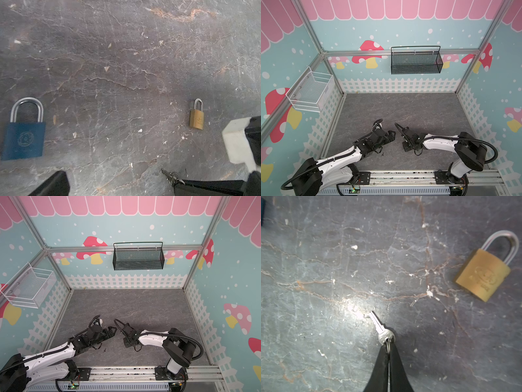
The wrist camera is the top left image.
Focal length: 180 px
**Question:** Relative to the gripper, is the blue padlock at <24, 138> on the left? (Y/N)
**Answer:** Y.

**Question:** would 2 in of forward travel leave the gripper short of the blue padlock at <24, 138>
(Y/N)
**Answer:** N.

